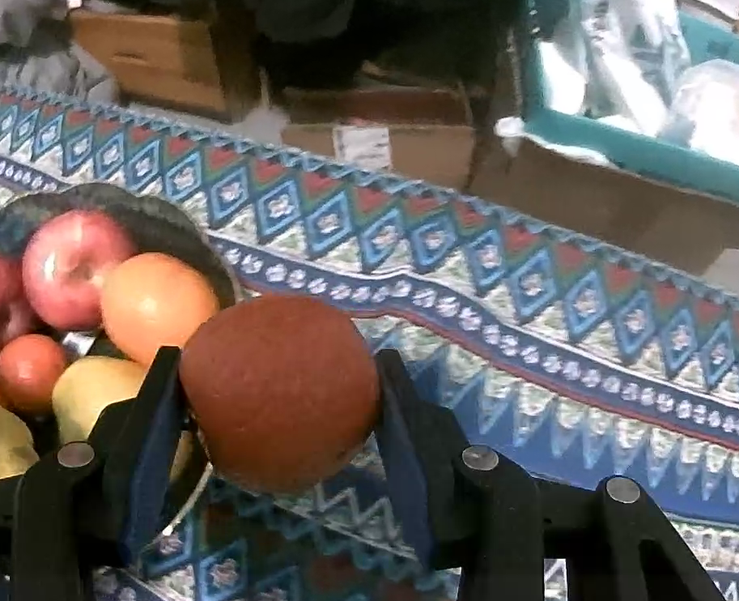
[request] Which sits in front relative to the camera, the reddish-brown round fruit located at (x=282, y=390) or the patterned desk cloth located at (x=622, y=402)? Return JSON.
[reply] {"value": "reddish-brown round fruit"}
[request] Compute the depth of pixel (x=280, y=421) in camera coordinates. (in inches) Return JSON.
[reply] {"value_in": 3.8}
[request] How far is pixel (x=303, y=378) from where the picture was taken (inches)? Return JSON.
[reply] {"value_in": 3.8}
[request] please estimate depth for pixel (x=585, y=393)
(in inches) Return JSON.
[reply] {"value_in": 10.5}
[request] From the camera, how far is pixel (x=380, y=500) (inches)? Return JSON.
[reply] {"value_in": 8.6}
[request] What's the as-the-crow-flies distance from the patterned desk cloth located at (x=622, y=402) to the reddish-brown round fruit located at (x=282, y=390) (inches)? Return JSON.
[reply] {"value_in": 9.5}
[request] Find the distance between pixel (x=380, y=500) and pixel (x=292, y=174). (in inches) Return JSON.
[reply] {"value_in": 8.2}
